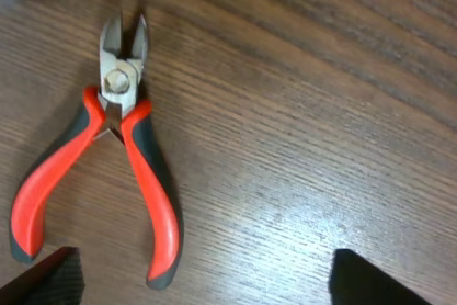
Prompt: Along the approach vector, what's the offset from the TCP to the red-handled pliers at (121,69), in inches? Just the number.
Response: 1.7

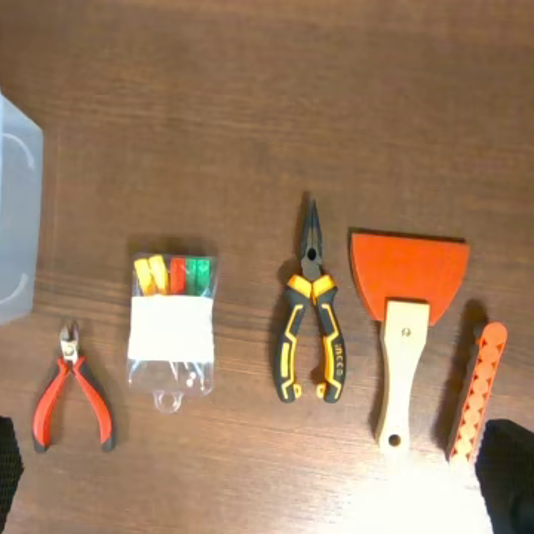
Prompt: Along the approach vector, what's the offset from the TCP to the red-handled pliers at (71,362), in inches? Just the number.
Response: 10.2

